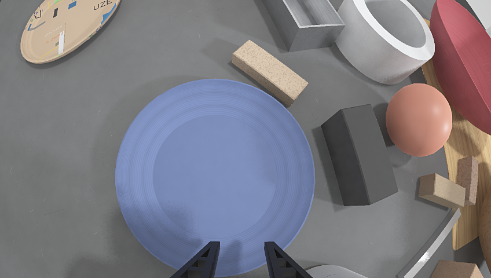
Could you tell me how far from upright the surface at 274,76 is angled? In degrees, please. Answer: approximately 90 deg
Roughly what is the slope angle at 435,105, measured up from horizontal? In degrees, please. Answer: approximately 22 deg
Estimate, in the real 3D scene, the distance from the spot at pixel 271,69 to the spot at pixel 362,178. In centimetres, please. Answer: approximately 10.0 centimeters
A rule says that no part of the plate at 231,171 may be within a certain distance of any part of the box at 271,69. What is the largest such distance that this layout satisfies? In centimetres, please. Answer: approximately 0.9 centimeters
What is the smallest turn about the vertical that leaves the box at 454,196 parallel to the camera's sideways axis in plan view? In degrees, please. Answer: approximately 19 deg
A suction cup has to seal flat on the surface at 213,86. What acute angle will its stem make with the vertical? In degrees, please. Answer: approximately 31 deg
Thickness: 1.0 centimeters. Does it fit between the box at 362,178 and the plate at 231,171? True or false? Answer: true
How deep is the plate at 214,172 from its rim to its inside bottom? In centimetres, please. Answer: approximately 1.1 centimeters
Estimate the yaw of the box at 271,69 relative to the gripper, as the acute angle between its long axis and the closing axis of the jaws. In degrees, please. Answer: approximately 39 deg
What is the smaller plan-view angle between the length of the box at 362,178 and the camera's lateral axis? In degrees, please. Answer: approximately 76 deg
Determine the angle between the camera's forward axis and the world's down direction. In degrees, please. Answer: approximately 17 deg
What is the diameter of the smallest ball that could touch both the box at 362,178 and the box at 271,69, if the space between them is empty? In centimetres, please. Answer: approximately 2.8 centimeters
